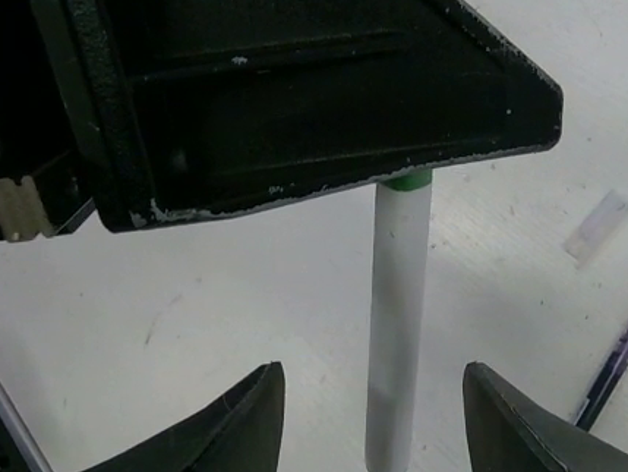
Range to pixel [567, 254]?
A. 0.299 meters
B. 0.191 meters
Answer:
A
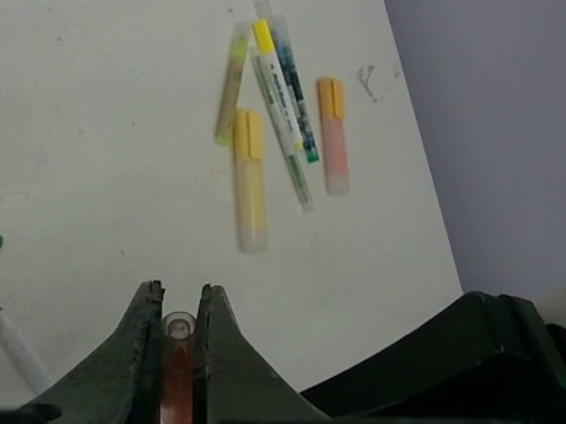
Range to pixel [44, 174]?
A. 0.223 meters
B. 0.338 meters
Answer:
B
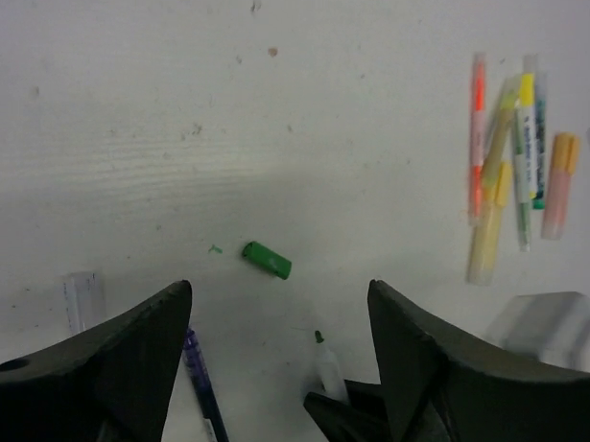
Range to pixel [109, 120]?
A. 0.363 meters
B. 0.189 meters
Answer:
B
